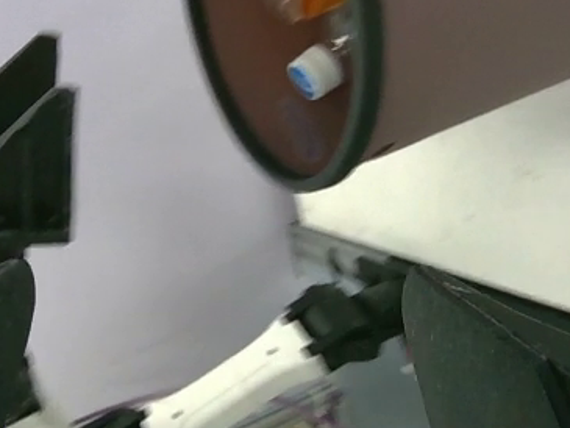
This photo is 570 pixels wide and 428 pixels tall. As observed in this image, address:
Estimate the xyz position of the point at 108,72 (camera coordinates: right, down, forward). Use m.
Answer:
(-0.243, -0.195, 0.824)

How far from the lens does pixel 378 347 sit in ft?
2.25

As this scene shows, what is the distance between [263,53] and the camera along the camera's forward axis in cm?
37.2

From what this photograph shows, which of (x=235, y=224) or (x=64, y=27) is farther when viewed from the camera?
(x=235, y=224)

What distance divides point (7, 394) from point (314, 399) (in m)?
0.91

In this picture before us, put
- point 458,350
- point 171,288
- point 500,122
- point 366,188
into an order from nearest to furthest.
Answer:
point 458,350 → point 500,122 → point 366,188 → point 171,288

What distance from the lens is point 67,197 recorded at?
336mm

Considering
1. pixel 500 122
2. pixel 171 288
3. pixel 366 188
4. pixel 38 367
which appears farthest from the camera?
pixel 171 288

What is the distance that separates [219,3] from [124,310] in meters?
0.61

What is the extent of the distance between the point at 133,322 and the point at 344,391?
364 millimetres

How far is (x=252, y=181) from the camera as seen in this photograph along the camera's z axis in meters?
0.95

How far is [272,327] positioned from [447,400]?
55.7 cm

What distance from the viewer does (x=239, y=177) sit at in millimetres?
937

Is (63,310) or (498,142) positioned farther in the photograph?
(63,310)

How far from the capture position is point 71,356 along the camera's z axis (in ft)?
2.82

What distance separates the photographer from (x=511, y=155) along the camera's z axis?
0.54 meters

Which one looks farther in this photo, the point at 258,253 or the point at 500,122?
the point at 258,253

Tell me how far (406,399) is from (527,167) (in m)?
0.42

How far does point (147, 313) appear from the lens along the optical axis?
2.961ft

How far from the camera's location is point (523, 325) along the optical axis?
0.351ft

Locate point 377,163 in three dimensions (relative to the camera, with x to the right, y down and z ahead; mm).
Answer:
(105, -59, 721)

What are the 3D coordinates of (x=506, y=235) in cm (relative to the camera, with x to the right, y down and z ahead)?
(19.9, 1.9, 57.4)

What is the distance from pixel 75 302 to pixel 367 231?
0.42 meters
